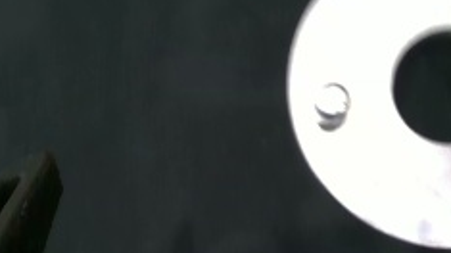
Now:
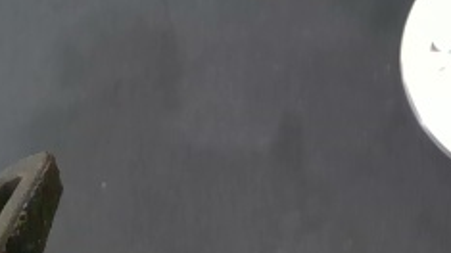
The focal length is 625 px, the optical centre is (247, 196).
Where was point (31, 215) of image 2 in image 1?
on the gripper
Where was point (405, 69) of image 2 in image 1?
[295, 131]
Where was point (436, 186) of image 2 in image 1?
out of view
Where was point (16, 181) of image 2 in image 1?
on the gripper
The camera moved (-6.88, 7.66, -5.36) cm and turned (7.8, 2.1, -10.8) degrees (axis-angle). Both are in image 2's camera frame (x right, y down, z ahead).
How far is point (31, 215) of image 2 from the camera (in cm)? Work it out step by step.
Same point in image 1: it moves with the camera, so can't triangulate
Depth ≈ 10.9 cm
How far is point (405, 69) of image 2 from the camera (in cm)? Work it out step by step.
Same point in image 1: (295, 131)
Lens distortion: small
Corrected for the turn = (295, 131) rotated by (-7.8, -2.1, 10.8) degrees = (275, 224)
Shift in y = 224 - 69 = 155 px
Pixels from centre = 224 - 196 = 28 px
Depth = (focal length × move down - pixels from centre × move ahead) / shift = (625 × 7.66 - 28 × (-5.36)) / 155 = (4787.5 - (-150.08)) / 155 = 4937.58 / 155 = 31.9 cm
